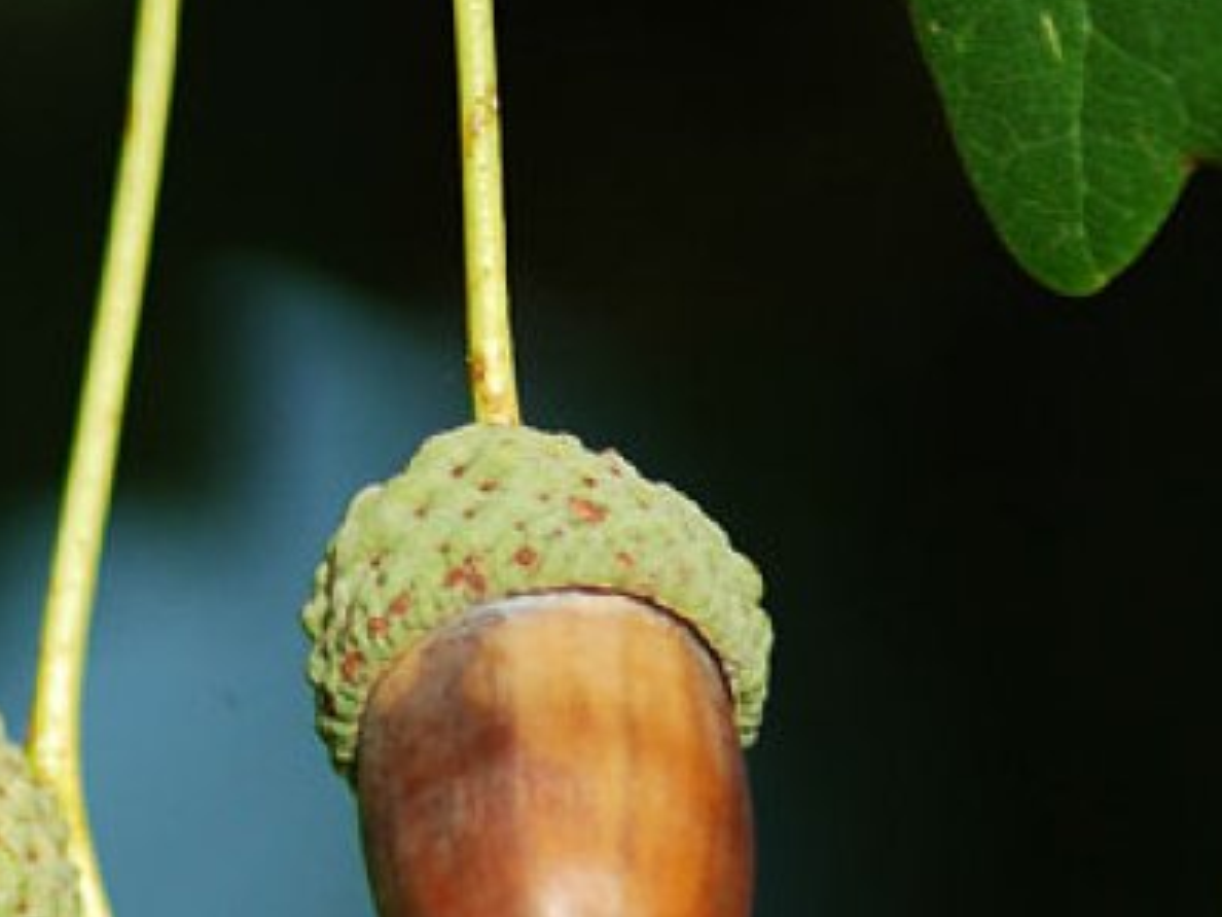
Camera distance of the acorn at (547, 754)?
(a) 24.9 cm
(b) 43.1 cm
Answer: a
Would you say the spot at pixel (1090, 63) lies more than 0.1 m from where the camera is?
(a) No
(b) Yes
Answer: b
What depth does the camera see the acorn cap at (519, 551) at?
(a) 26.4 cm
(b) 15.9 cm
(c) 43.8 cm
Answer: a
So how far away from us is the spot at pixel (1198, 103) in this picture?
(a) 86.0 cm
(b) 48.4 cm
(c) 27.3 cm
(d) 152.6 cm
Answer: c
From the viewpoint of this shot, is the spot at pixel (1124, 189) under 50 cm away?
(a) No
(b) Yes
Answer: b
